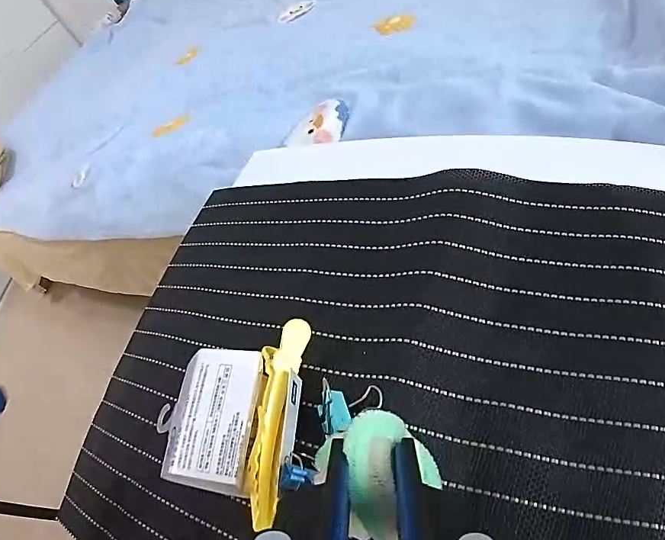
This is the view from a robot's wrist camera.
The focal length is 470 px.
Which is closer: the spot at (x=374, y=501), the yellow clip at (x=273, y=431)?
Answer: The spot at (x=374, y=501) is in front.
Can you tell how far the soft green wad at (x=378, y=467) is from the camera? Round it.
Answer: Depth: 11 cm.
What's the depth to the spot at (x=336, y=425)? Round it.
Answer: Close to 20 cm.
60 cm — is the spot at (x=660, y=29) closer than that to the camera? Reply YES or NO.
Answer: YES
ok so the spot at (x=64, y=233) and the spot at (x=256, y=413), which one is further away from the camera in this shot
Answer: That's the spot at (x=64, y=233).
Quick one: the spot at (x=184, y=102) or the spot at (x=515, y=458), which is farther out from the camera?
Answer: I'd go with the spot at (x=184, y=102).
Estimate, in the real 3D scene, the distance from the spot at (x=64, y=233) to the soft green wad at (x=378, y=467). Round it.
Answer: I get 88 cm.
